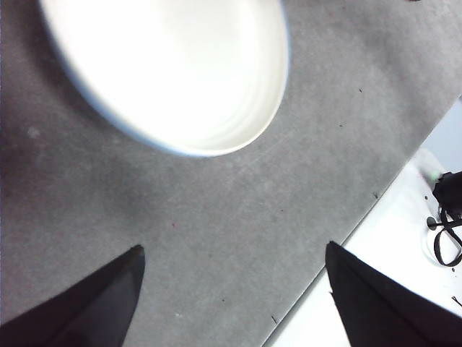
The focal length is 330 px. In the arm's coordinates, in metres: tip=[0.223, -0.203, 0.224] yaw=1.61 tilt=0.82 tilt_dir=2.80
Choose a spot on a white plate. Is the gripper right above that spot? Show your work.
White plate: pixel (174, 71)
Spot straight below the gripper: (156, 286)
Gap right in the picture ~ -0.009 m (measured parallel to the ground, though from here the point appears right of the landing spot)
Gap up in the picture ~ 0.185 m
Picture right, in the arm's axes = (cos(yaw), sin(yaw)) = (cos(1.61), sin(1.61)) = (-0.039, 0.999)
Picture up, in the arm's axes = (-sin(yaw), cos(yaw)) = (-0.999, -0.039)
Move = gap right * picture right + gap up * picture up = -0.009 * (-0.039, 0.999) + 0.185 * (-0.999, -0.039) = (-0.184, -0.016) m
Target = tip + move = (0.223, -0.203) + (-0.184, -0.016) = (0.039, -0.219) m
Length of the move = sqrt((-0.184)**2 + (-0.016)**2) = 0.185 m
Lined up (within 0.02 m)? 0.185 >= 0.02, so no
